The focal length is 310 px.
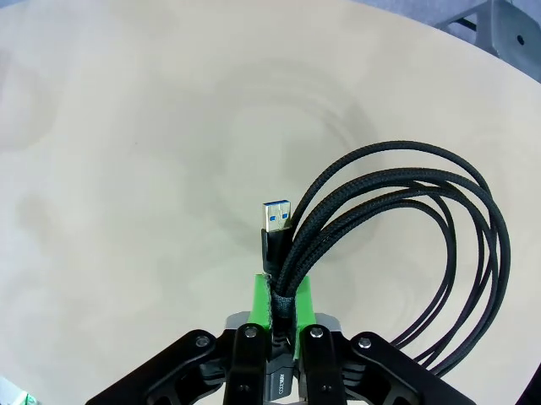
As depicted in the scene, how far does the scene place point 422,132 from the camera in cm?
24.1

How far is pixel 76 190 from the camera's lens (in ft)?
0.870

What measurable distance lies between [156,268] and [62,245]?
0.391 feet

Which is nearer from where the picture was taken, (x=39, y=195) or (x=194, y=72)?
(x=194, y=72)

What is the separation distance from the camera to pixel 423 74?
0.232 meters

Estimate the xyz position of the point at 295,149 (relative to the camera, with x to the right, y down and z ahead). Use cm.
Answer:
(2.0, -4.9, 24.9)

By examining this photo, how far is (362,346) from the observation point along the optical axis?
9.1cm

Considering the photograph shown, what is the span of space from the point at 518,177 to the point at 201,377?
1.077ft

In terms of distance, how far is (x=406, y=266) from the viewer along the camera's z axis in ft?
0.853

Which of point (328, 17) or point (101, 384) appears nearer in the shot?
point (328, 17)

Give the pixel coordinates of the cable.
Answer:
[393,177]

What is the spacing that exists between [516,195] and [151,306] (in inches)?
15.38

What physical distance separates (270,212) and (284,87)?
6.00 inches

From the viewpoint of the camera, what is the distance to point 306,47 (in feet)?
0.770

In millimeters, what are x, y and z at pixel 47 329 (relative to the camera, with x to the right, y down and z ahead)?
(-288, 156, 298)

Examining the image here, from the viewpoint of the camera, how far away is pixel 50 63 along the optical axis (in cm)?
24.5

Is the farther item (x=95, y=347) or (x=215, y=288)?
(x=95, y=347)

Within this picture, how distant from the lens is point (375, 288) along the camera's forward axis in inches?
10.41
